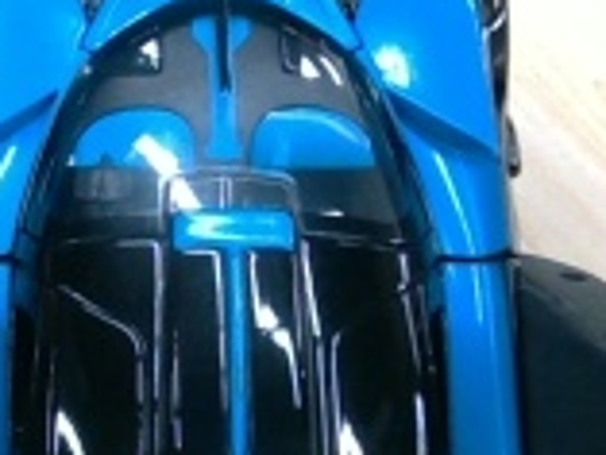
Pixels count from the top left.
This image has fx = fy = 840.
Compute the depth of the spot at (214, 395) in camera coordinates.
Close to 7.3 centimetres.
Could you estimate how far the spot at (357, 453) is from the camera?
Estimated at 7.6 centimetres.
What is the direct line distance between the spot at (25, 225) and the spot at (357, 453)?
~3.7 centimetres
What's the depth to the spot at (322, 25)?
It's about 8.9 centimetres away.
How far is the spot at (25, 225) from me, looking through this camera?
That's 7.8 centimetres.
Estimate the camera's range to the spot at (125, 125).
8.2 centimetres, roughly.
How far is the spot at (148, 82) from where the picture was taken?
The spot at (148, 82) sits about 8.4 centimetres away.
